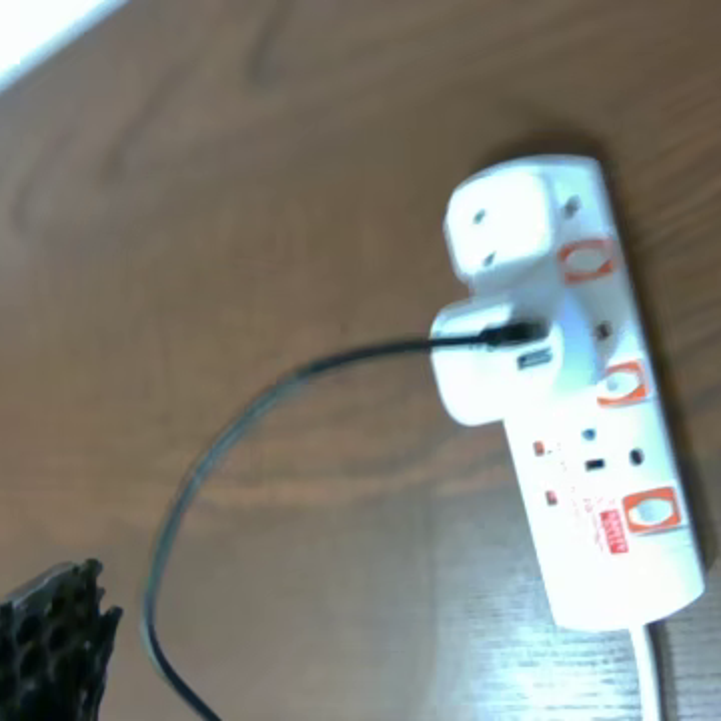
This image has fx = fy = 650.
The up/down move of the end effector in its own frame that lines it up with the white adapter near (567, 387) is 1.8 inches down.
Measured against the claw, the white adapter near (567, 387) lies right.
